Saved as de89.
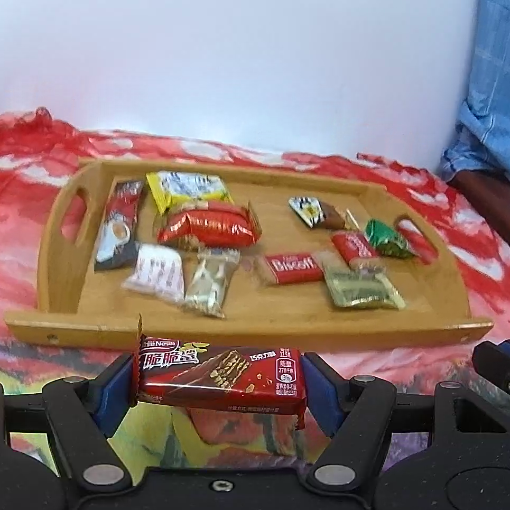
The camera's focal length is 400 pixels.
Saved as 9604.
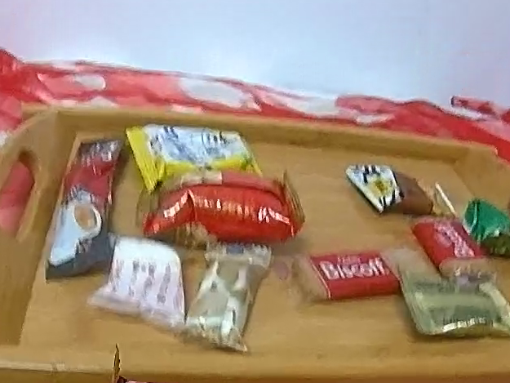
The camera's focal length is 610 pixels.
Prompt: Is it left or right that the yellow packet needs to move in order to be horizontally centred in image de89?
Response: right

